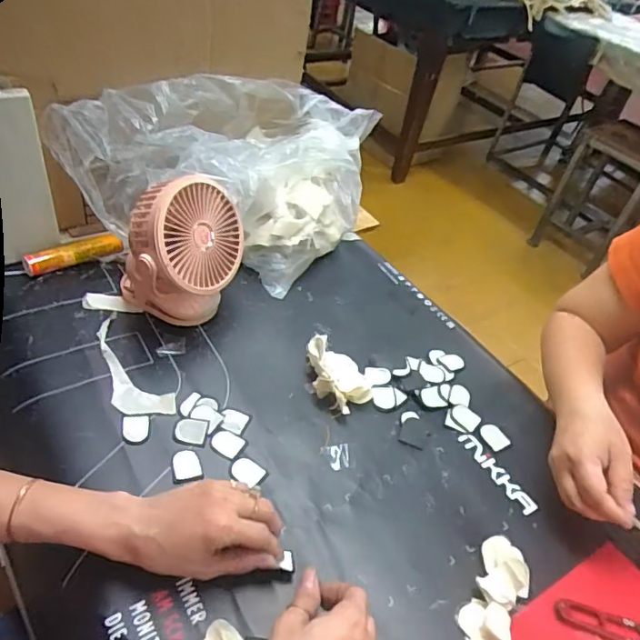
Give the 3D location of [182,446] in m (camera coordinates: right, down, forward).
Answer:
(-0.134, 0.123, 0.528)

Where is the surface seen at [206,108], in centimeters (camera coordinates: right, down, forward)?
(-14.3, -26.7, 68.6)

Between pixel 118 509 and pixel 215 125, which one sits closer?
pixel 118 509

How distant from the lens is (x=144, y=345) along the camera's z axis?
2.012 ft

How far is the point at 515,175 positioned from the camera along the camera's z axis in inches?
91.06

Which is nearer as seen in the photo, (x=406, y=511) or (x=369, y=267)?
(x=406, y=511)

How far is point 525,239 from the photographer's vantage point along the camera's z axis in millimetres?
2093

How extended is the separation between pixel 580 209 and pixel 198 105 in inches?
74.96

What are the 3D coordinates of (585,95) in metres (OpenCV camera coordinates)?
(1.158, -0.979, 2.371)

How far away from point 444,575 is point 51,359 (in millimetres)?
445

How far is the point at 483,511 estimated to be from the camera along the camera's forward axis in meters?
0.529

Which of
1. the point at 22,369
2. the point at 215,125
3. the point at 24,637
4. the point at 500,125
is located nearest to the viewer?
the point at 24,637

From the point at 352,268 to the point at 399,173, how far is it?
1.492m

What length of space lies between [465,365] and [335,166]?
1.053ft

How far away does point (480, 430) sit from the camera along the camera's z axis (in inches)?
23.34

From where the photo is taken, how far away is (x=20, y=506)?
41.1 centimetres

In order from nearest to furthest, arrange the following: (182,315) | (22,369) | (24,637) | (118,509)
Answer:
(118,509)
(24,637)
(22,369)
(182,315)

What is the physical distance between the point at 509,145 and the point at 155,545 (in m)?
2.434

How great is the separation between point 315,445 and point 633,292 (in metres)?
0.414

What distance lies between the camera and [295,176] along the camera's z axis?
2.405ft

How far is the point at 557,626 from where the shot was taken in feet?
1.495

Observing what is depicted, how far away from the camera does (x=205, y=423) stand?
54.7cm

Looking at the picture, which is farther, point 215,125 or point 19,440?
point 215,125
